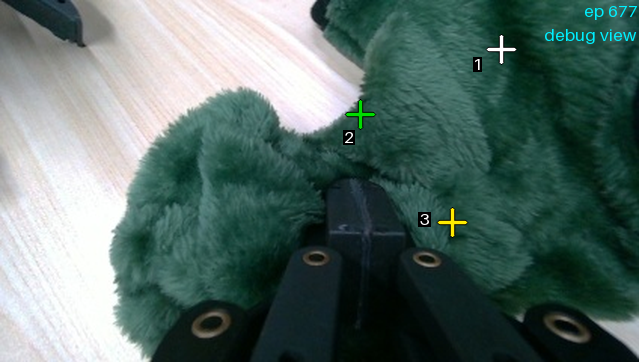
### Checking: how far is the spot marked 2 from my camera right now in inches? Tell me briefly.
From the lens, the spot marked 2 is about 3.9 inches away.

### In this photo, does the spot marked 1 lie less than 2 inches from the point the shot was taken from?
No

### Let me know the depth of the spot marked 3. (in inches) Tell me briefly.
The camera sees the spot marked 3 at a depth of 3.3 inches.

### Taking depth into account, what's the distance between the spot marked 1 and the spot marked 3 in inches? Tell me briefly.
The straight-line distance between the spot marked 1 and the spot marked 3 is 2.2 inches.

